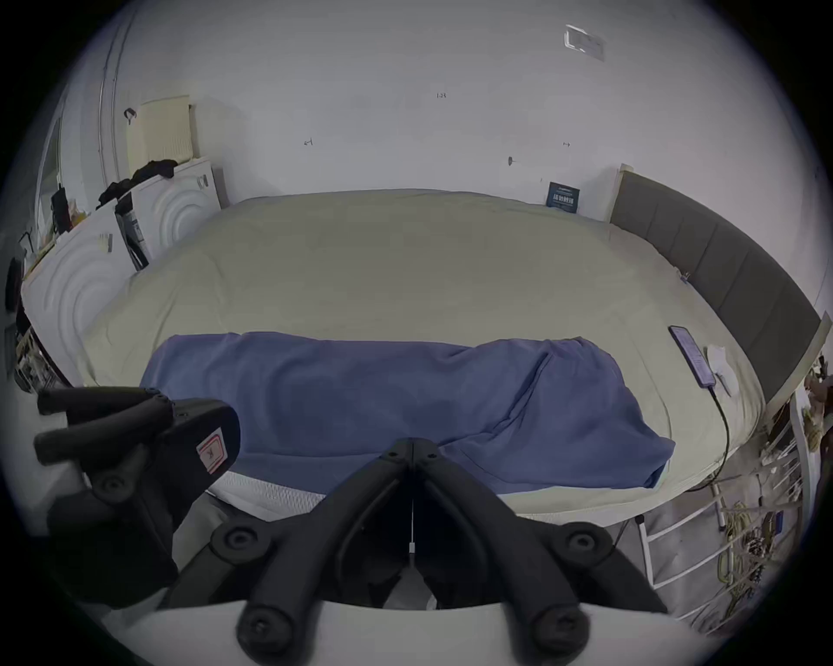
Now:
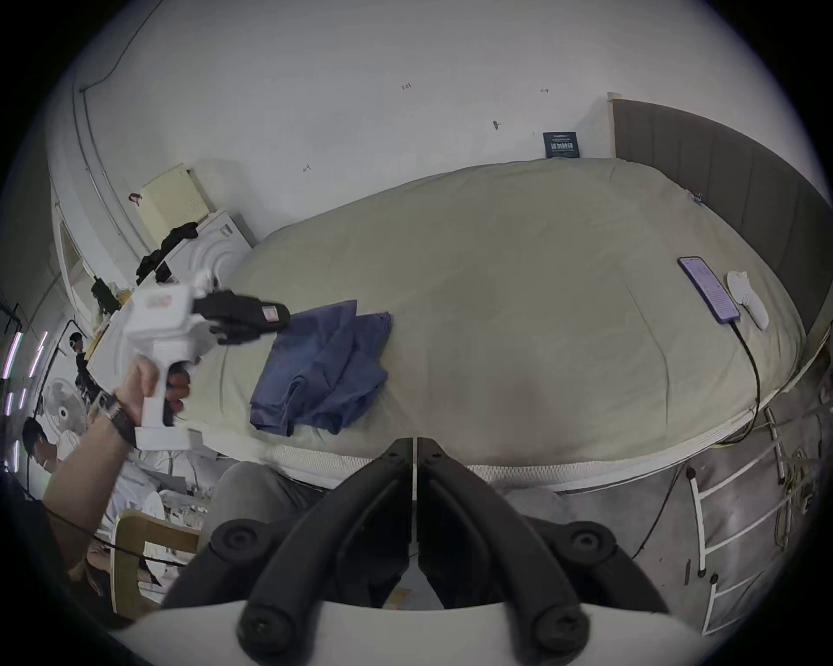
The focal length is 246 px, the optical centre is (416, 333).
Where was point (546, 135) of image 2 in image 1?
[552, 185]
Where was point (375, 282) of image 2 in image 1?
[376, 277]
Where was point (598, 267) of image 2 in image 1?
[609, 320]
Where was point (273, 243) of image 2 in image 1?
[247, 210]
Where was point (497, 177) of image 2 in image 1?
[503, 210]
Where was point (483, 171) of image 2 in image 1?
[487, 201]
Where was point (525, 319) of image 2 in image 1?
hidden
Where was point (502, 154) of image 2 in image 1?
[506, 190]
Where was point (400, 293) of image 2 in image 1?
[409, 297]
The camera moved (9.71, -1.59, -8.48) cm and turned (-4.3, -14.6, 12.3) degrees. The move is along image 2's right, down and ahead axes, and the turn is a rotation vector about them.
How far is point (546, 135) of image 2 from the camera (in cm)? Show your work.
Match in image 1: (552, 185)
Lens distortion: too large to triangulate
Estimated depth ≈ 79.9 cm
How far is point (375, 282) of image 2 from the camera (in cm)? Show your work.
Match in image 1: (376, 277)
Lens distortion: small
Without the rotation = (376, 277) rotated by (4.3, 14.6, -12.3) degrees = (425, 261)
Disparity in x = 425 − 375 = 50 px
Pixels from centre = 425 − 416 = 9 px
Depth = (focal length × move right − pixels from centre × move ahead) / disparity = (246 × 9.71 − 9 × (-8.48)) / 50 = (2388.66 − (-76.32)) / 50 = 2464.98 / 50 = 49.3 cm
